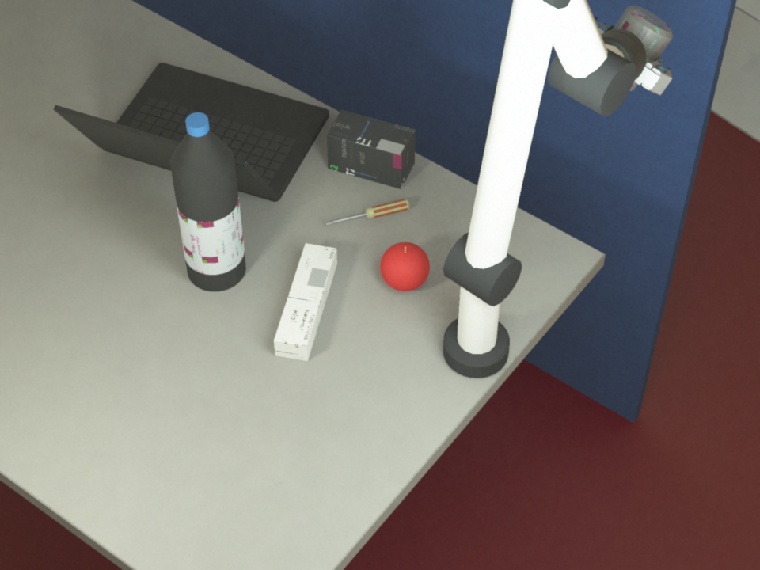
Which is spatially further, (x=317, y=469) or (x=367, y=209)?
(x=367, y=209)

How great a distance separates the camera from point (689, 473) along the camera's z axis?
2.919 metres

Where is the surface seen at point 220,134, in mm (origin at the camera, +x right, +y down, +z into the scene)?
(-255, -241, 2425)

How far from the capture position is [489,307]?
2.046m

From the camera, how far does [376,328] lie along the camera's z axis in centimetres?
219.6

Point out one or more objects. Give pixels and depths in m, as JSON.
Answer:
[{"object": "screwdriver", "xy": [378, 210], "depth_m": 2.317}, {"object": "laptop", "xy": [232, 117], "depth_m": 2.450}]

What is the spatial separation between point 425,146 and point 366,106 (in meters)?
0.139

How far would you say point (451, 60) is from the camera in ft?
8.613

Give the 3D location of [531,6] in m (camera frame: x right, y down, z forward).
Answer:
(0.170, -0.312, 1.701)

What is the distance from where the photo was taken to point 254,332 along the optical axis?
2191mm

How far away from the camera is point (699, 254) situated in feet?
10.713

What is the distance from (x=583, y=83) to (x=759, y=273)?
62.05 inches

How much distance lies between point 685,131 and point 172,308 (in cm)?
84.5

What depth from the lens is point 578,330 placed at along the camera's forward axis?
9.540ft

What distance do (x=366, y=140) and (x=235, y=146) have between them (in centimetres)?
22.4

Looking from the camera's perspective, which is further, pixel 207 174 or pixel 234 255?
pixel 234 255

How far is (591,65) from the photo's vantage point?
1764mm
